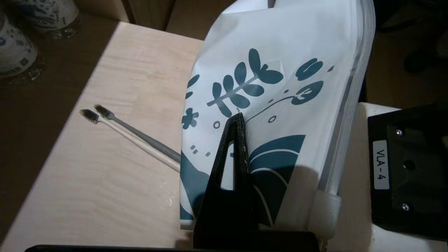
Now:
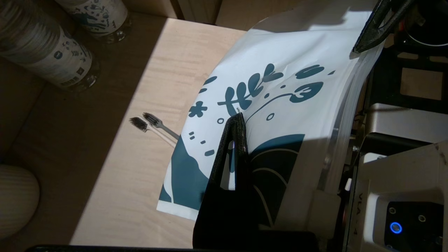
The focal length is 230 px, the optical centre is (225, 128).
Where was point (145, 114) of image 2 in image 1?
[96, 107]
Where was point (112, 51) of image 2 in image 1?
[60, 47]
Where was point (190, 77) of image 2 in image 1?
[143, 75]
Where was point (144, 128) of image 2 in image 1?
[95, 120]
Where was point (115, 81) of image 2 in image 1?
[63, 76]
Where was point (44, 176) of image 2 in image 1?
out of view
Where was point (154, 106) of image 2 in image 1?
[105, 100]
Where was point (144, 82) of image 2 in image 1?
[95, 78]
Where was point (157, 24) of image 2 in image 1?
[109, 26]
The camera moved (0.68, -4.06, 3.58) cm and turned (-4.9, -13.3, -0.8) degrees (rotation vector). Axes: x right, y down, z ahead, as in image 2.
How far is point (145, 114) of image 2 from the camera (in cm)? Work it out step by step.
Same point in image 1: (96, 107)
Lens distortion: small
Without the rotation = (96, 107) rotated by (4.9, 13.3, 0.8) degrees = (159, 88)
Shift in y = 88 − 114 = -26 px
Pixels from centre = 88 − 128 = -40 px
Depth = (focal length × move down − pixels from centre × move ahead) / shift = (230 × (-4.06) − (-40) × 3.58) / (-26) = (-933.8 − (-143.2)) / (-26) = -790.6 / (-26) = 30.4 cm
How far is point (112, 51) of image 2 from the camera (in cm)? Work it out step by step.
Same point in image 1: (60, 47)
Lens distortion: small
Without the rotation = (60, 47) rotated by (4.9, 13.3, 0.8) degrees = (128, 34)
Shift in y = 34 − 51 = -17 px
Pixels from centre = 34 − 128 = -94 px
Depth = (focal length × move down − pixels from centre × move ahead) / shift = (230 × (-4.06) − (-94) × 3.58) / (-17) = (-933.8 − (-336.52)) / (-17) = -597.28 / (-17) = 35.1 cm
